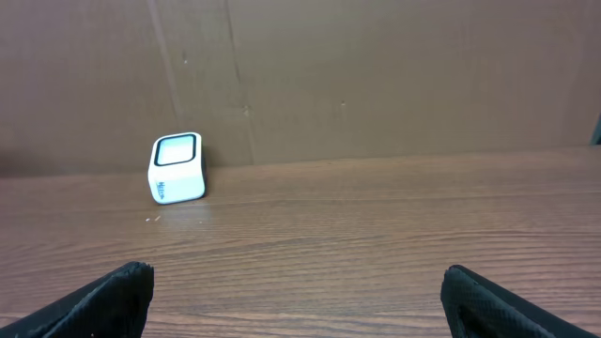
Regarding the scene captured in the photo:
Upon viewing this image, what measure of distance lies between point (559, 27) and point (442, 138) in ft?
0.809

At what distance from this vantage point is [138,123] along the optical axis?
644 millimetres

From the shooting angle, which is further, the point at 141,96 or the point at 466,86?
the point at 141,96

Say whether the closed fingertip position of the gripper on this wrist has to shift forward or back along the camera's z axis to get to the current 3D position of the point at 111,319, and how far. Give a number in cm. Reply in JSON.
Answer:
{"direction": "back", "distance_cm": 1.8}

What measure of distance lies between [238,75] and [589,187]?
1.965ft

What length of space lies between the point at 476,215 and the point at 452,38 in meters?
0.306

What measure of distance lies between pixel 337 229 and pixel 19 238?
19.66 inches

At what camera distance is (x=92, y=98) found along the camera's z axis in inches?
24.79

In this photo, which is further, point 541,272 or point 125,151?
point 125,151

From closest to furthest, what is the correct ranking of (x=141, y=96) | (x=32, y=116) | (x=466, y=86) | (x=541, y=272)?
(x=541, y=272) → (x=466, y=86) → (x=141, y=96) → (x=32, y=116)

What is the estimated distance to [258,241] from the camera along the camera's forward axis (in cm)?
41.2

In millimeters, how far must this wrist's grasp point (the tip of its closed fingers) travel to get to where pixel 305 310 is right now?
236

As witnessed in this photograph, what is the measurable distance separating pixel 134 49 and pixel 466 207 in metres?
0.637

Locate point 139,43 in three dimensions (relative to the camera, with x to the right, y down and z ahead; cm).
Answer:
(-29.9, -23.5, 57.1)

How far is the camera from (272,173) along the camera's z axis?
605 mm

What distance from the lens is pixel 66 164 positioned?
70.9 cm

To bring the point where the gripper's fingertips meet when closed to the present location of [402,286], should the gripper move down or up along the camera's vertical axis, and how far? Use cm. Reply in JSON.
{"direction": "down", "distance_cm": 9.1}

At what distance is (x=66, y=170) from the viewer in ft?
2.349

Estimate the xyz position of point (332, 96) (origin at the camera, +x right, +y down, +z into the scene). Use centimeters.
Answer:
(6.7, -13.6, 58.0)

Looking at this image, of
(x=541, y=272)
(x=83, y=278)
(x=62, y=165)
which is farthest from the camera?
(x=62, y=165)

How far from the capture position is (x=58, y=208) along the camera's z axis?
554 mm

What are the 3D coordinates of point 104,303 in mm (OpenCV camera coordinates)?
(-47, 33, 73)

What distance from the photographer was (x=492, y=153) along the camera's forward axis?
0.587 m

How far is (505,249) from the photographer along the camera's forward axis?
35.3cm

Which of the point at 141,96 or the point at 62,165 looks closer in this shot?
the point at 141,96

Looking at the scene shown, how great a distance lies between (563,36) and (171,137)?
70.5cm

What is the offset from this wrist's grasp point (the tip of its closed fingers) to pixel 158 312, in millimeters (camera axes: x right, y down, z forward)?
(-148, 118, 226)
